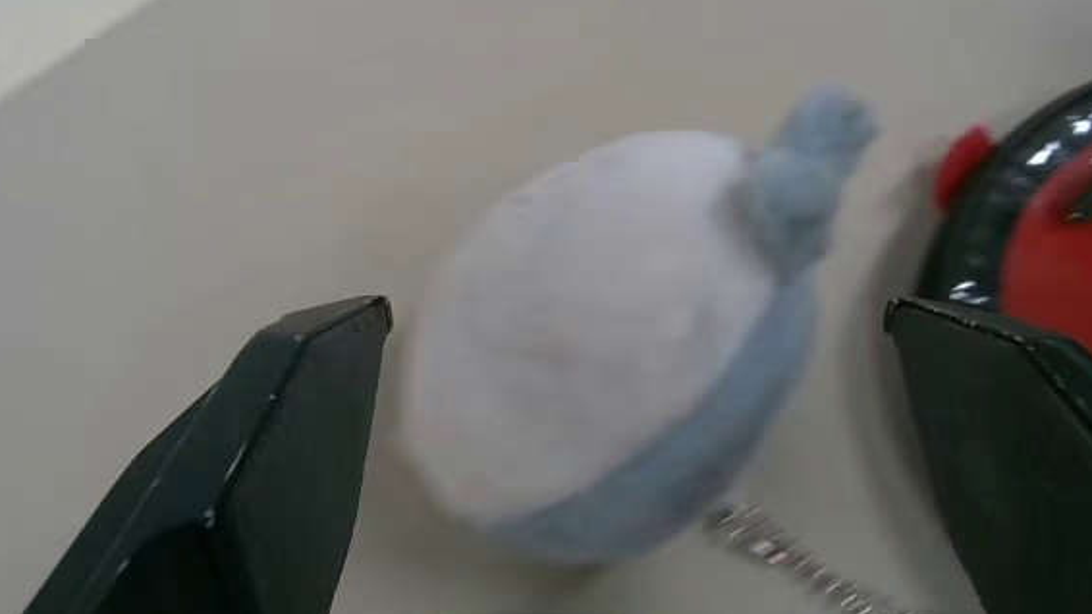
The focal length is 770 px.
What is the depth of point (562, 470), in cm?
12.4
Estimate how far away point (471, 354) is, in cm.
13.8
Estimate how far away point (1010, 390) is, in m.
0.078
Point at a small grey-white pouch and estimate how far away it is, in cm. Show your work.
Pixel: (599, 311)
Endpoints: (488, 531), (735, 139)
Span in the image = √((735 - 488)² + (531 - 139)²) = 463 px
Physical span ≈ 8.1 cm
Distance from the camera = focal length × physical span / span in the image = 770 × 8.1 / 463 = 13.5 cm
